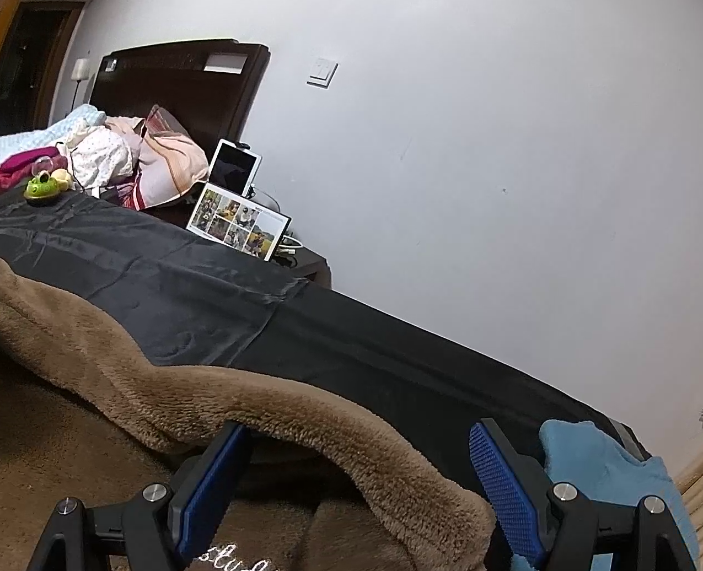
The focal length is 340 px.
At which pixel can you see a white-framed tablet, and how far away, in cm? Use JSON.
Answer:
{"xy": [234, 166], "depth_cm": 91.1}

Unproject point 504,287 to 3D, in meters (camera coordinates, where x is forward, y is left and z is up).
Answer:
(0.826, -0.397, 0.004)

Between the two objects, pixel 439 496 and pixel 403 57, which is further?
pixel 403 57

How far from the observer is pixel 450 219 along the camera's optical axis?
86.0 centimetres

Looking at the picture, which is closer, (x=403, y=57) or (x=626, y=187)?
(x=626, y=187)

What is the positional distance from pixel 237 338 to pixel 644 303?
93.2 cm

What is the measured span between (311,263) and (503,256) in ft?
1.71

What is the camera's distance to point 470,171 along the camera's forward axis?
0.81m

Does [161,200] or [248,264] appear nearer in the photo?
[248,264]

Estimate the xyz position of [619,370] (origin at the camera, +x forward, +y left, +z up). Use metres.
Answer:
(0.700, -0.736, -0.204)

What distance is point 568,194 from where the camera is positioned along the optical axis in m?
0.70

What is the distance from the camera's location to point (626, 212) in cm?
63.5

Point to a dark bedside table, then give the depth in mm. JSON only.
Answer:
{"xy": [309, 264], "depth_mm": 956}

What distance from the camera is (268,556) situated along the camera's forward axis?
0.387 feet

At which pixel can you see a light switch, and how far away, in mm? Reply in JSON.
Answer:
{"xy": [323, 71], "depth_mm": 923}

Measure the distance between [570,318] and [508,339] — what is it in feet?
0.61

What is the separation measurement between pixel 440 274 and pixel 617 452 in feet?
2.25

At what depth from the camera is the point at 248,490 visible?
149 millimetres

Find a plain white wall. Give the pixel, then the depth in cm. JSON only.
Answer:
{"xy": [464, 138], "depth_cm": 79.7}

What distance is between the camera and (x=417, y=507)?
10.4 centimetres

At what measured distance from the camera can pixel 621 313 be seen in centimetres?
68.2
